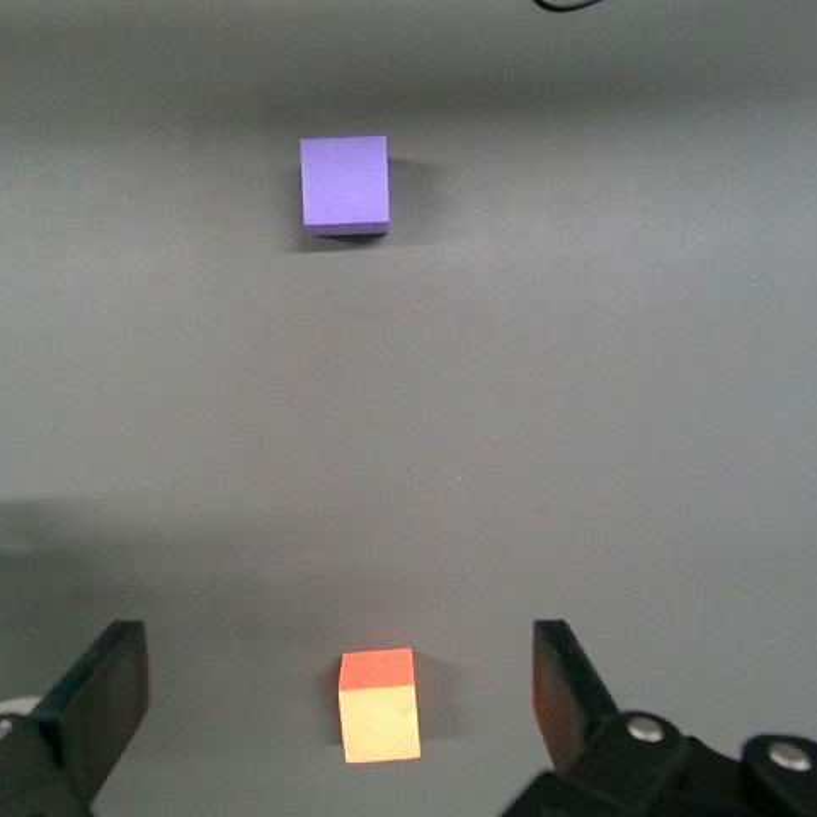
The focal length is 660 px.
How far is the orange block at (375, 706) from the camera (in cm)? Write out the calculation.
Real span ≈ 6.2 cm
Edges: (339, 709), (418, 703)
Span in pixels = √((418 - 339)² + (709 - 703)²) = 79 px
Distance = focal length · real span / span in pixels = 660 · 6.2 / 79 = 51.8 cm
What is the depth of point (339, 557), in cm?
56.6
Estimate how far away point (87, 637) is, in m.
0.579
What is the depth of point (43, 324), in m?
0.544
